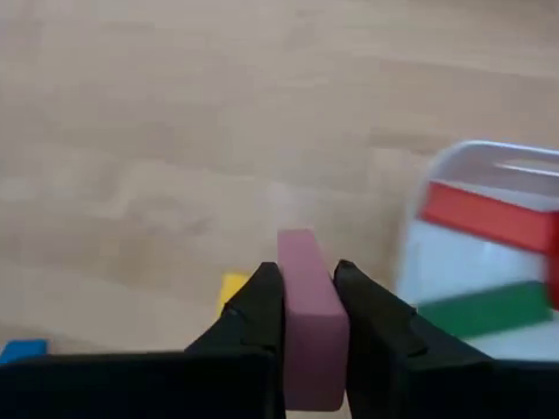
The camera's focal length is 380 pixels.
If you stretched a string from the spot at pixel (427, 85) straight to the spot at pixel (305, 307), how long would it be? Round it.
Approx. 23 centimeters.

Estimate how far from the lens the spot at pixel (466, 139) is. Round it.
Approx. 25 centimeters.

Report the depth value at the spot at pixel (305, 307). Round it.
Approx. 8 centimeters.

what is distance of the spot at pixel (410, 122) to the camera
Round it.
Approx. 26 centimeters.

